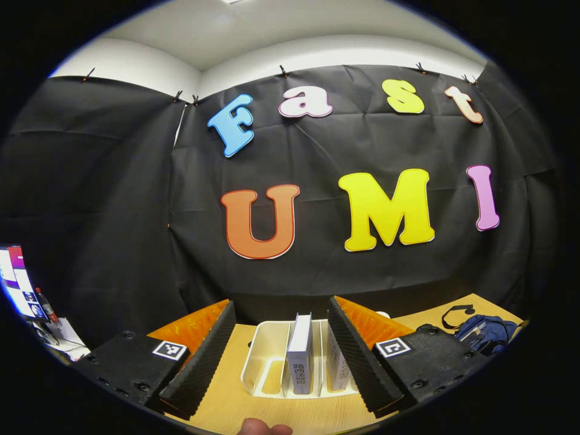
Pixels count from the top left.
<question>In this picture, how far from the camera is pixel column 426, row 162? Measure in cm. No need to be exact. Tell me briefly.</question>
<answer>In this image, the depth of pixel column 426, row 162 is roughly 52 centimeters.</answer>
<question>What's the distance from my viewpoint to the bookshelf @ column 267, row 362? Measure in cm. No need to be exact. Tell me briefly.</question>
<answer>The z-distance from the camera to the bookshelf @ column 267, row 362 is 37 centimeters.</answer>
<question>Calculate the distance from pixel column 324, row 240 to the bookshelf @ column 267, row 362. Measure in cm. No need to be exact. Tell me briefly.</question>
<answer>The distance from pixel column 324, row 240 to the bookshelf @ column 267, row 362 is 46 centimeters.</answer>
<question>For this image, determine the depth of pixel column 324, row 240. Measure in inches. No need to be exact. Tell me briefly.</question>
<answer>The range from the camera to pixel column 324, row 240 is 23 inches.</answer>
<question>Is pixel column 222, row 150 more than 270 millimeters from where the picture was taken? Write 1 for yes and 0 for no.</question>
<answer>1</answer>
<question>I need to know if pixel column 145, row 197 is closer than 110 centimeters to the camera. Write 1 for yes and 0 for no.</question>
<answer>1</answer>
